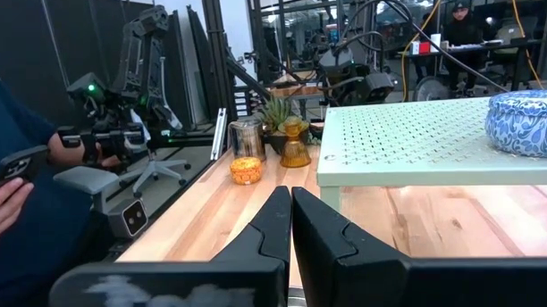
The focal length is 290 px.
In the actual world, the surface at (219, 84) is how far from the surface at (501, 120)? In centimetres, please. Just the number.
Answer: 63.8
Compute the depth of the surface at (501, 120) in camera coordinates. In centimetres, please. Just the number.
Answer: 21.4
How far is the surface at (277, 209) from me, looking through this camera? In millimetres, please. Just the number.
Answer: 85
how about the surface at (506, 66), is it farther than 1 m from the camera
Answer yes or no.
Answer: Yes
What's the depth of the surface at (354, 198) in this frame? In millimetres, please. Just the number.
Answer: 478
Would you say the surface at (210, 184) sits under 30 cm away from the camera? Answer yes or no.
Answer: No
